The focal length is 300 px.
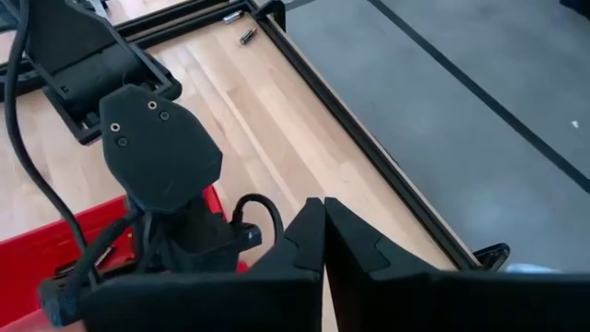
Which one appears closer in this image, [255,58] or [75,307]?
[75,307]

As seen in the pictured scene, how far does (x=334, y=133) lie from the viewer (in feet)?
1.81

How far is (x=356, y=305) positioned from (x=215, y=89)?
0.57 m

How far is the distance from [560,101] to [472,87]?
49.4cm

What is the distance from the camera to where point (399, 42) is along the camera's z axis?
1.91 m

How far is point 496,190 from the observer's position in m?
1.45

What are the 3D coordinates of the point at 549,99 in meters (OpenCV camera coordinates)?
(1.487, -0.376, 1.720)

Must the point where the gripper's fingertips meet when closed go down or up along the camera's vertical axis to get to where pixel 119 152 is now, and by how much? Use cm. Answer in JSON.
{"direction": "up", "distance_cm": 2.5}

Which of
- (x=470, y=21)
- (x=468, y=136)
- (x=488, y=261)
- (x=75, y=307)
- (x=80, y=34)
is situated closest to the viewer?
(x=75, y=307)

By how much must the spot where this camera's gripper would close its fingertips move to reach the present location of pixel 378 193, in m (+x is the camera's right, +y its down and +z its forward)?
(0.131, 0.030, 0.392)

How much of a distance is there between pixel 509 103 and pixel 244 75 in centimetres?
173.5

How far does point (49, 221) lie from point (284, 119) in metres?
0.42

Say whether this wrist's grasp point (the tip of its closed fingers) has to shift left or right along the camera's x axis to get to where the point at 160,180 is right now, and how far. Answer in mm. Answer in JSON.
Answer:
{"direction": "left", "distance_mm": 90}

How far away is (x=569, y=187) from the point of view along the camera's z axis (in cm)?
146.8

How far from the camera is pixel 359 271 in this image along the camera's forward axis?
0.07 metres

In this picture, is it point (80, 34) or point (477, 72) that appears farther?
point (477, 72)

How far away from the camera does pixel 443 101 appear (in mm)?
1697

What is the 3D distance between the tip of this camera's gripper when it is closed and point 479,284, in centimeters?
7.5

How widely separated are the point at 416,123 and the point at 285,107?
4.129 ft

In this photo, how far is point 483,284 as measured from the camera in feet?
0.12

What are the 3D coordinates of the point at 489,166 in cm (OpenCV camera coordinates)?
(99.6, 1.3, 151.4)

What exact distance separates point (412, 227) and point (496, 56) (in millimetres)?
1932

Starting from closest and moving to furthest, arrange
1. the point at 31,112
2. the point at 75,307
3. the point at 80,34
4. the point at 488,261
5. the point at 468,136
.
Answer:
the point at 75,307, the point at 80,34, the point at 488,261, the point at 31,112, the point at 468,136

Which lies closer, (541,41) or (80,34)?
(80,34)

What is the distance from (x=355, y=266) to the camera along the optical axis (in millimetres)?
68

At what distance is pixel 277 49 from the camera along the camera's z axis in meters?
0.64

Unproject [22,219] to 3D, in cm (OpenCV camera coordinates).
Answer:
(-42.4, 8.8, 46.4)
